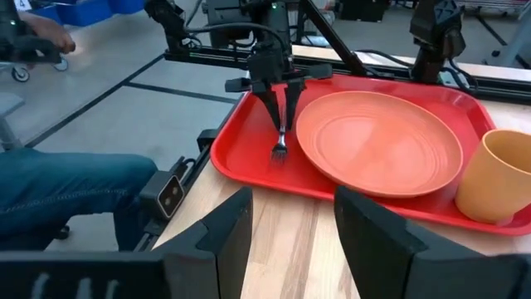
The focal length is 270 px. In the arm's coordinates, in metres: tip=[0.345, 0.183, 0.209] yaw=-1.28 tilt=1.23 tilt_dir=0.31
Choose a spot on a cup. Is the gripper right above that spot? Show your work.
Cup: at (493, 195)
Where the gripper would land: below the image
Error right in the image ≈ 0.239 m
Error up in the image ≈ 0.129 m
Image right, in the arm's axes = (cos(yaw), sin(yaw)) = (cos(-1.28), sin(-1.28)) = (0.287, -0.958)
Image up, in the arm's axes = (-sin(yaw), cos(yaw)) = (0.958, 0.287)
Move = error right × image right + error up × image up = 0.239 × (0.287, -0.958) + 0.129 × (0.958, 0.287) = (0.192, -0.192) m
New position = tip + move = (0.345, 0.183) + (0.192, -0.192) = (0.537, -0.009) m
Length of the move = √(0.192² + (-0.192)²) = 0.272 m
Lined up (within 0.02 m)? 0.272 ≥ 0.02, so no
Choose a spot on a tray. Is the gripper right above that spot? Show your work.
Tray: at (246, 140)
Where the gripper would land: below the image
Error right in the image ≈ -0.058 m
Error up in the image ≈ 0.290 m
Image right, in the arm's axes = (cos(yaw), sin(yaw)) = (cos(-1.28), sin(-1.28)) = (0.287, -0.958)
Image up, in the arm's axes = (-sin(yaw), cos(yaw)) = (0.958, 0.287)
Move = error right × image right + error up × image up = -0.058 × (0.287, -0.958) + 0.290 × (0.958, 0.287) = (0.261, 0.139) m
New position = tip + move = (0.345, 0.183) + (0.261, 0.139) = (0.606, 0.322) m
Length of the move = √(0.261² + 0.139²) = 0.296 m
Lined up (within 0.02 m)? 0.296 ≥ 0.02, so no
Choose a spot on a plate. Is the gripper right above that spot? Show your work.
Plate: at (382, 146)
Where the gripper would land: below the image
Error right in the image ≈ 0.163 m
Error up in the image ≈ 0.262 m
Image right, in the arm's axes = (cos(yaw), sin(yaw)) = (cos(-1.28), sin(-1.28)) = (0.287, -0.958)
Image up, in the arm's axes = (-sin(yaw), cos(yaw)) = (0.958, 0.287)
Move = error right × image right + error up × image up = 0.163 × (0.287, -0.958) + 0.262 × (0.958, 0.287) = (0.298, -0.081) m
New position = tip + move = (0.345, 0.183) + (0.298, -0.081) = (0.643, 0.102) m
Length of the move = √(0.298² + (-0.081)²) = 0.309 m
Lined up (within 0.02 m)? 0.309 ≥ 0.02, so no
